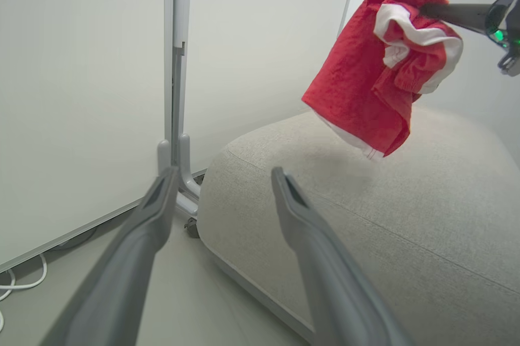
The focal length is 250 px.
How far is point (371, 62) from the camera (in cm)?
31.2
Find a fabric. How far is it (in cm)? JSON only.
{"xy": [396, 52], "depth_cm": 27.4}
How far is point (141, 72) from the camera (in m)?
0.57
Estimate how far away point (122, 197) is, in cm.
65.8
